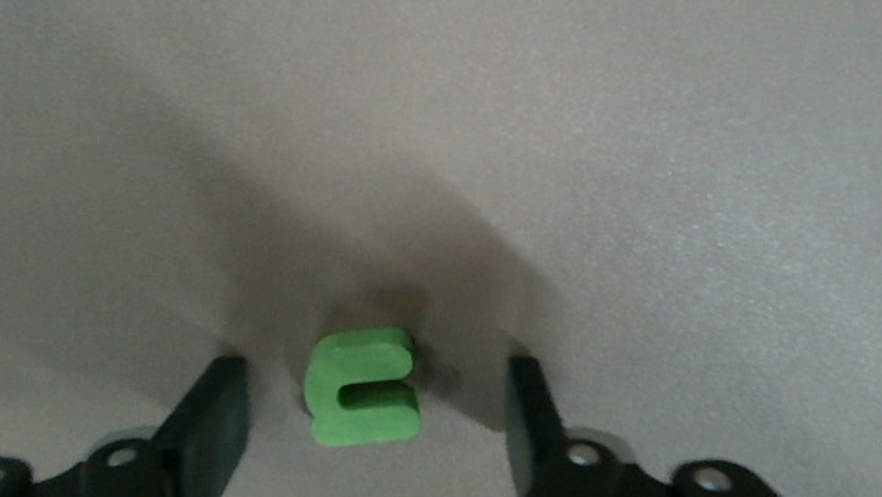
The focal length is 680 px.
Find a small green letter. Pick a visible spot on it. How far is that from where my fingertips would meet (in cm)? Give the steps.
Where the fingertips would meet: at (376, 413), depth ≈ 16.4 cm
Small green letter: at (361, 401), depth ≈ 14.4 cm
Ahead = object depth - fingertip depth = 14.4 - 16.4 = -2.0 cm
Right of the fingertips ≈ -0.2 cm
Down from the fingertips ≈ -1.0 cm
Total distance = sqrt(ahead^2 + right^2 + down^2) = sqrt((-2.0)^2 + (-0.2)^2 + (-1.0)^2) = 2.2 cm
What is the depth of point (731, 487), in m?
0.102
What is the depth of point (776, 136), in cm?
14.2
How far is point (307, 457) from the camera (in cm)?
15.3
